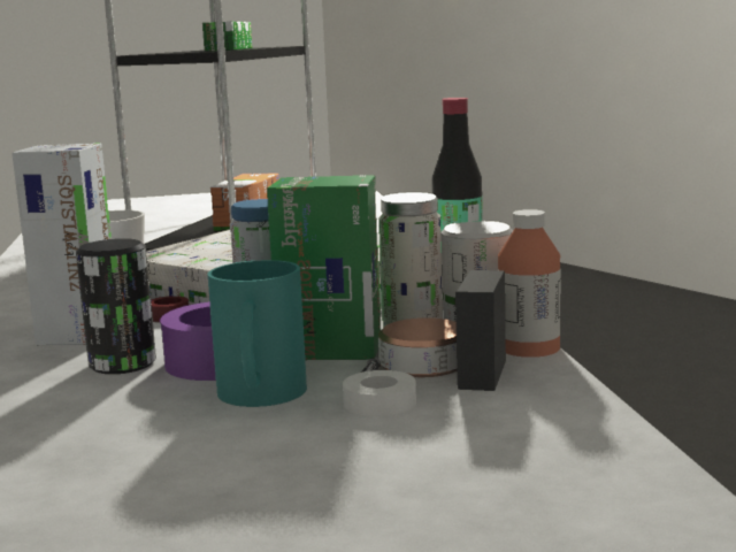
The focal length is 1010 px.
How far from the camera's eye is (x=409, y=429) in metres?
0.813

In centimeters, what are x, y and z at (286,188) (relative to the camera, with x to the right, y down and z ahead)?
(-7.7, -8.3, 95.8)

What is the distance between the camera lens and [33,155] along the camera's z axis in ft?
3.396

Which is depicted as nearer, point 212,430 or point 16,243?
point 212,430

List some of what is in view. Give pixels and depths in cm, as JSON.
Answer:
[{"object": "can", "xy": [419, 346], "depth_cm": 92.2}, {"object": "jar", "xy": [409, 258], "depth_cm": 101.6}, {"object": "mug", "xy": [258, 332], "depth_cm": 86.2}, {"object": "box", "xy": [232, 36], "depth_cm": 150.2}]

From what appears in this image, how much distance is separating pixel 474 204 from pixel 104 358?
1.542 feet

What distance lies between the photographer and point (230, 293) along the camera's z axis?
33.74 inches

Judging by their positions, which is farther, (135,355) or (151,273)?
(151,273)

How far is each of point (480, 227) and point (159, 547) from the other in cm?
52.8

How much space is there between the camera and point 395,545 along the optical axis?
0.631m

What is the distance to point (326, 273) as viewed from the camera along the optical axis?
3.192 feet

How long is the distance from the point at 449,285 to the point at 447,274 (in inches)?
0.47

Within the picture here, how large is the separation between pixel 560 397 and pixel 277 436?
246 millimetres

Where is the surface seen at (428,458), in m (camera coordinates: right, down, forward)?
(0.045, 0.136, 0.757)

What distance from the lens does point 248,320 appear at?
0.829m

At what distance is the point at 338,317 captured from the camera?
3.223 ft

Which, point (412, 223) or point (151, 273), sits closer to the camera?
point (412, 223)

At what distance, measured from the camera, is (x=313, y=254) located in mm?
970
